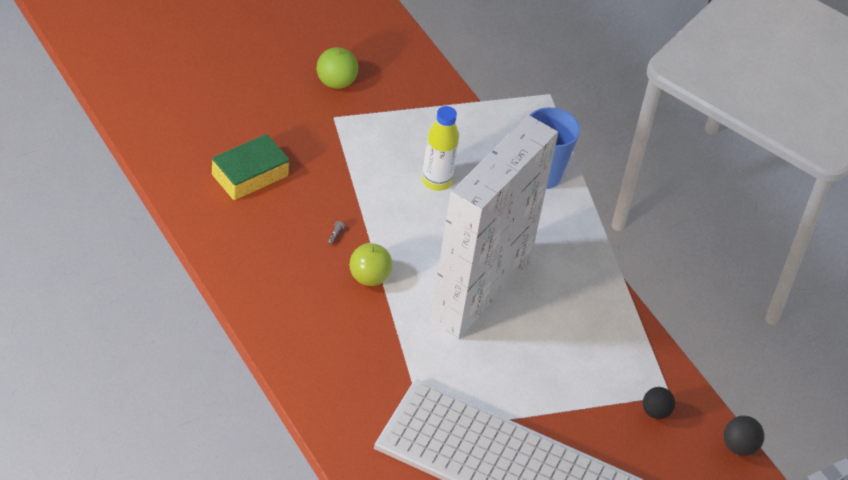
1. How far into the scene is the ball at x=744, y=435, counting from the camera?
2.66 meters
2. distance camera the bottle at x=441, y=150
2.91 meters
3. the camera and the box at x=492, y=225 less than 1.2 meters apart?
nope
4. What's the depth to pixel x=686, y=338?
3.88 meters
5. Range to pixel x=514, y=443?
2.65 meters
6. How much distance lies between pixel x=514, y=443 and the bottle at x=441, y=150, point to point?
0.50 meters
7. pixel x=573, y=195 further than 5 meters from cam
nope
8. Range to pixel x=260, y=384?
2.72 meters
